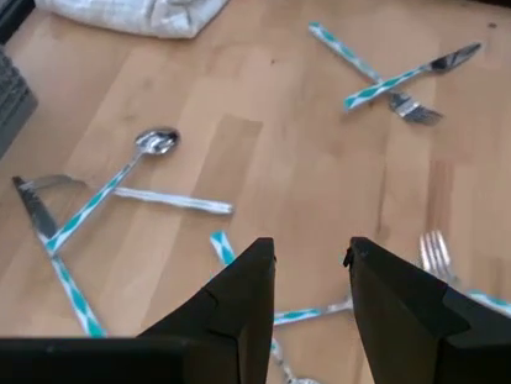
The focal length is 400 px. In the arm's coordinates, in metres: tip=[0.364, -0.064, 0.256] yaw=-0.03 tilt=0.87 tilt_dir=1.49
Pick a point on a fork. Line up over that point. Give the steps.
Fork: pixel (435, 253)
Where the gripper would land: (265, 366)
Error right in the image: about 0.161 m
Error up in the image: about 0.100 m
Image right, in the arm's axes = (cos(yaw), sin(yaw)) = (cos(-0.03), sin(-0.03)) = (1.000, -0.030)
Image up, in the arm's axes = (-sin(yaw), cos(yaw)) = (0.030, 1.000)
Move = error right * image right + error up * image up = 0.161 * (1.000, -0.030) + 0.100 * (0.030, 1.000) = (0.164, 0.095) m
Goal = tip + move = (0.364, -0.064) + (0.164, 0.095) = (0.528, 0.031) m
Distance to move = sqrt(0.164^2 + 0.095^2) = 0.190 m
Lined up before the move (within 0.02 m)? 0.190 >= 0.02, so no
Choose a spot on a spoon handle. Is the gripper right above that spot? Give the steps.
Spoon handle: pixel (73, 224)
Where the gripper would land: (265, 366)
Error right in the image: about -0.177 m
Error up in the image: about 0.115 m
Image right, in the arm's axes = (cos(yaw), sin(yaw)) = (cos(-0.03), sin(-0.03)) = (1.000, -0.030)
Image up, in the arm's axes = (-sin(yaw), cos(yaw)) = (0.030, 1.000)
Move = error right * image right + error up * image up = -0.177 * (1.000, -0.030) + 0.115 * (0.030, 1.000) = (-0.174, 0.120) m
Goal = tip + move = (0.364, -0.064) + (-0.174, 0.120) = (0.190, 0.056) m
Distance to move = sqrt((-0.174)^2 + 0.120^2) = 0.211 m
Lined up (within 0.02 m)? 0.211 >= 0.02, so no
